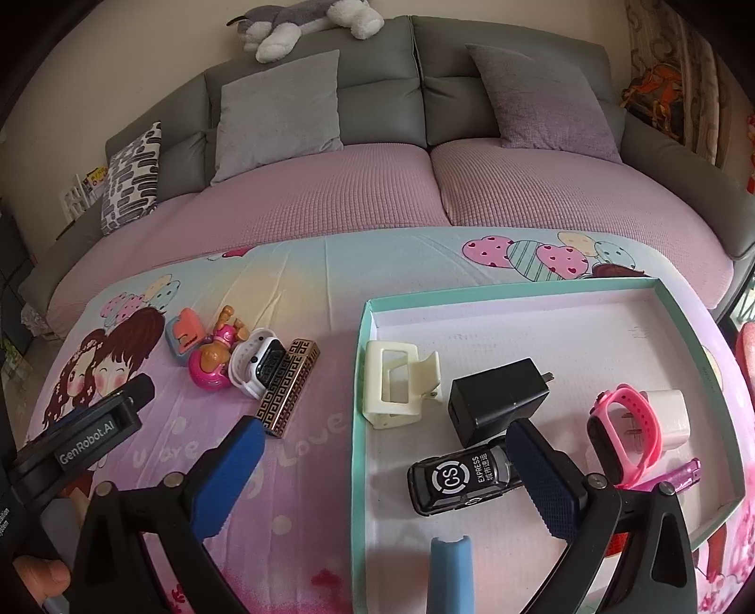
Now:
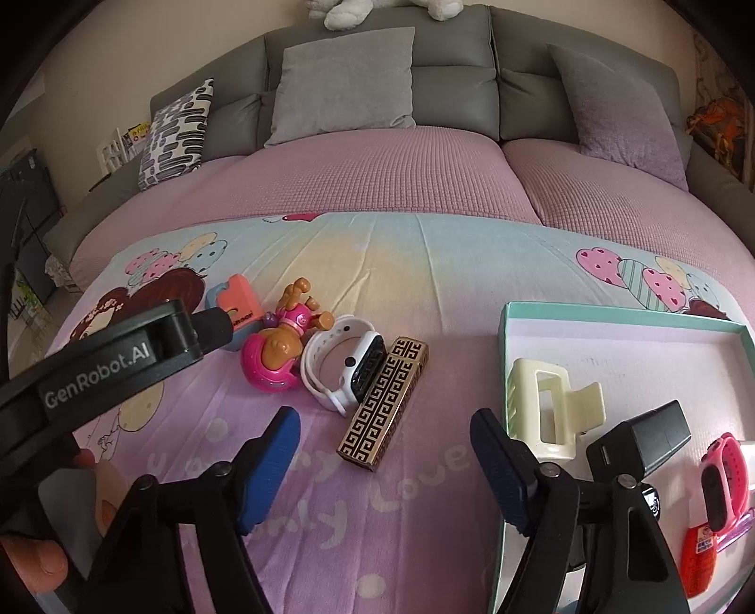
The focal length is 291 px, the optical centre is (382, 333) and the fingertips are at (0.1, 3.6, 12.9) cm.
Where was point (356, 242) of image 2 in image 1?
[274, 270]
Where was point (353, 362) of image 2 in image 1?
[255, 360]
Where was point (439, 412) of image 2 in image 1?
[324, 390]
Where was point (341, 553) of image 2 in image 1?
[260, 501]
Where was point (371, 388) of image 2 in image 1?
[273, 378]
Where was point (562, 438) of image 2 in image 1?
[405, 398]
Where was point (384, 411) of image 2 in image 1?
[281, 392]
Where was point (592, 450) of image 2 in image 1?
[449, 407]
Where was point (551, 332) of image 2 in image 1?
[416, 318]
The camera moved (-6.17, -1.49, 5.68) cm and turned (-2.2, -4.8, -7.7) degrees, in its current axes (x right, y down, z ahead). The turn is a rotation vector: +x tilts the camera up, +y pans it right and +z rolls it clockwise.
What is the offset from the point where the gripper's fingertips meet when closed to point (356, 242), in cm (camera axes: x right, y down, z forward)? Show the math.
Same point in image 1: (274, 270)
Lens distortion: too large to triangulate
Estimated depth ~ 26.0 cm
Right of the camera ~ -2.4 cm
Down from the camera ~ -8.5 cm
Offset = (right, down, depth) - fingertips = (-2.4, -8.5, 26.0) - (0.1, 3.6, 12.9) = (-2.5, -12.1, 13.1) cm
If I closed now, would that point be between the fingertips? no
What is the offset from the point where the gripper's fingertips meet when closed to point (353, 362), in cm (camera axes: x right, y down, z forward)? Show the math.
Same point in image 1: (255, 360)
Lens distortion: too large to triangulate
Estimated depth ~ 14.7 cm
Right of the camera = (x - centre x) * depth / focal length = (353 - 382) * 14.7 / 291 = -1.5 cm
Down from the camera = (y - centre y) * depth / focal length = (362 - 333) * 14.7 / 291 = 1.5 cm
Offset = (right, down, depth) - fingertips = (-1.5, 1.5, 14.7) - (0.1, 3.6, 12.9) = (-1.6, -2.1, 1.8) cm
If I closed now, would that point be between the fingertips? no
